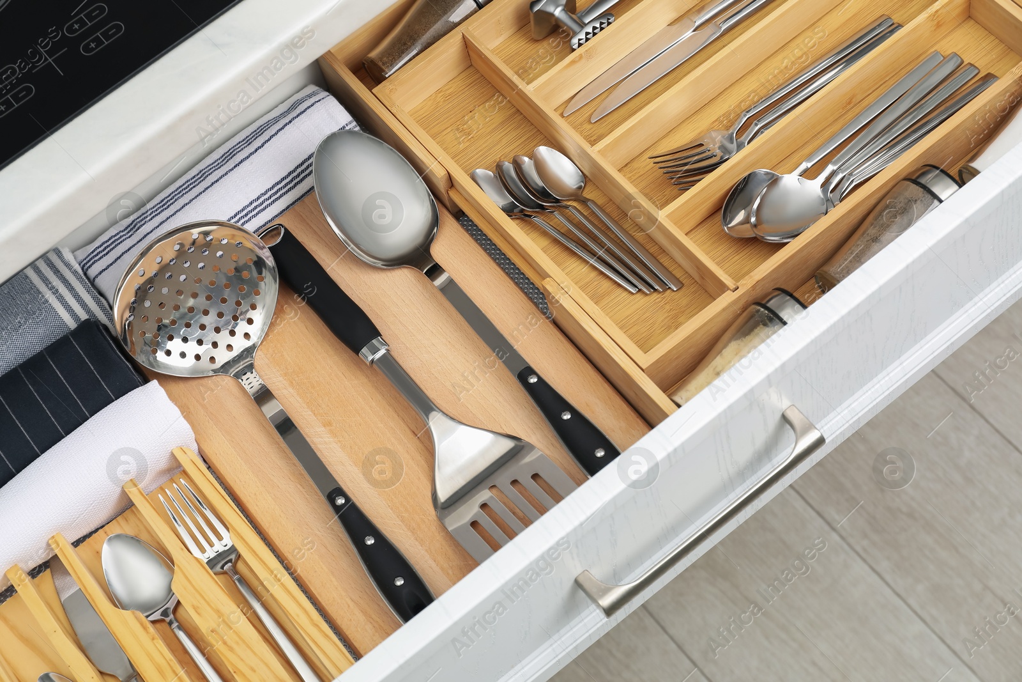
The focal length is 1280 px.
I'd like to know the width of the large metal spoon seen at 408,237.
approximately 10.7 cm
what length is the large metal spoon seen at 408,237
approximately 30.7 cm
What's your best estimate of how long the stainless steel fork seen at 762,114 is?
approximately 20.5 cm
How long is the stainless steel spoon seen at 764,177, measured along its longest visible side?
approximately 20.0 cm
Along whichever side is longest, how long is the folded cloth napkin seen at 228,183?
approximately 22.4 cm
